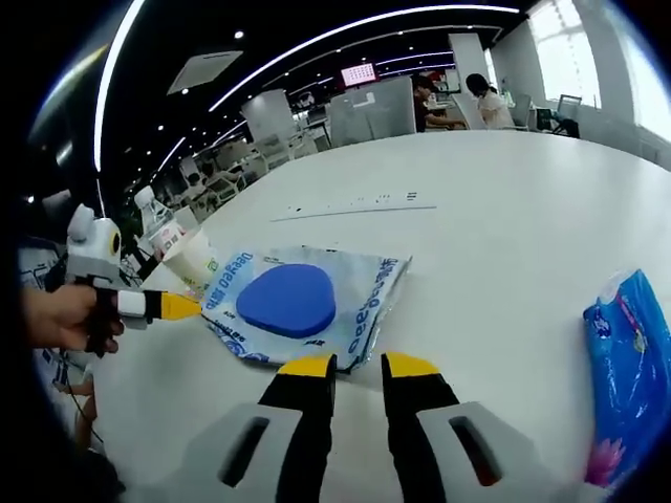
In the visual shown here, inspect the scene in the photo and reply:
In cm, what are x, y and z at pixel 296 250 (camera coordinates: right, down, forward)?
(-6.7, -0.6, 24.9)

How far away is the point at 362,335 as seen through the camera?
0.474 feet

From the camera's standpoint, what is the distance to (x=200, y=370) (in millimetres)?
161

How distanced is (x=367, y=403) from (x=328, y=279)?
0.11m

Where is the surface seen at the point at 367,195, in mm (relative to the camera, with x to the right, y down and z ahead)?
(22, -100, 356)

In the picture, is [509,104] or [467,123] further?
[509,104]

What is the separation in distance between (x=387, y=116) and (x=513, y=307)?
3.076 feet

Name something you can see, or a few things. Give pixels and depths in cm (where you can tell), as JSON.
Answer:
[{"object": "wipes pack", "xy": [299, 304], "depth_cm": 18.2}, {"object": "long white power strip", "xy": [356, 204], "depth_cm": 33.9}, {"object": "blue tissue pack", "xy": [629, 367]}, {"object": "cup", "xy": [194, 257], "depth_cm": 21.3}]

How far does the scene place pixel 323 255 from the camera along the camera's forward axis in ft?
0.75

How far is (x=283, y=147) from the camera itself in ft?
8.58

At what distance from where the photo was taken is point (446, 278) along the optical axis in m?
0.18

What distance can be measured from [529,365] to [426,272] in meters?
0.12

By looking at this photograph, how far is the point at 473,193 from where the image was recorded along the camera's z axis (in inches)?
10.74

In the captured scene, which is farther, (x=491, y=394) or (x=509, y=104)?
(x=509, y=104)

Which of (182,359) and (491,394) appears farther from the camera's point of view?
(182,359)

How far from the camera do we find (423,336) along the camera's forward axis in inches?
5.57

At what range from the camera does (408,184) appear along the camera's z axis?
1.142ft

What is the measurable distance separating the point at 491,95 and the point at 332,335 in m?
2.49
